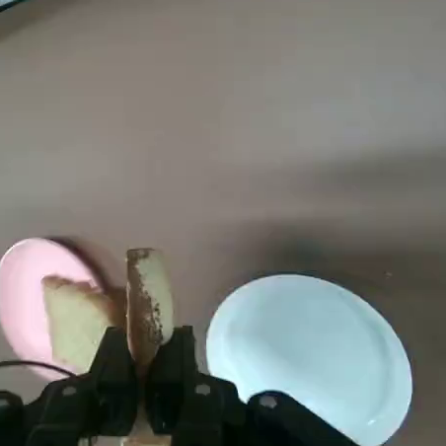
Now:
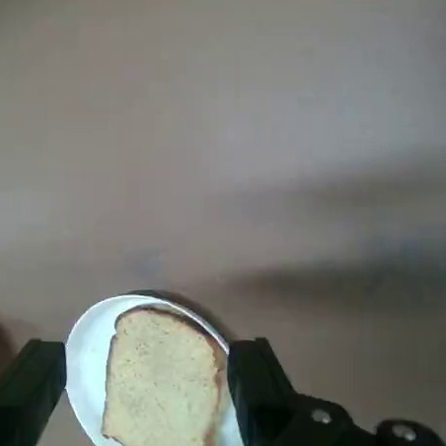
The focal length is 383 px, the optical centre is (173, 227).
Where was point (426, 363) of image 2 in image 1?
out of view
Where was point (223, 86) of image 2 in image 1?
[429, 80]
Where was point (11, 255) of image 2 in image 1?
[153, 225]
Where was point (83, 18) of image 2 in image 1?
out of view
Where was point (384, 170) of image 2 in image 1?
out of view
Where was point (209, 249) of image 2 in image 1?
[381, 239]
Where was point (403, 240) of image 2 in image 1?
out of view
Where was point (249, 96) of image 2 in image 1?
out of view
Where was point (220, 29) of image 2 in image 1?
[438, 19]
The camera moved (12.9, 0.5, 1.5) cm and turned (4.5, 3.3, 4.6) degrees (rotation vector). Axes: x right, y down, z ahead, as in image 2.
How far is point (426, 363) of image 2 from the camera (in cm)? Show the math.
Same point in image 1: out of view, so can't triangulate
Depth by eye ≈ 26.2 cm
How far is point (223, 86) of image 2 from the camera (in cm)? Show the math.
Same point in image 1: (429, 80)
Lens distortion: small
Without the rotation = (429, 80) rotated by (-4.5, -3.3, -4.6) degrees = (381, 100)
Disparity in x = 381 - 223 = 158 px
Pixels from centre = 381 - 173 = 208 px
Depth = (focal length * move right - pixels from centre * move ahead) / disparity = (383 * 12.9 - 208 * 1.5) / 158 = (4940.7 - 312) / 158 = 4628.7 / 158 = 29.3 cm
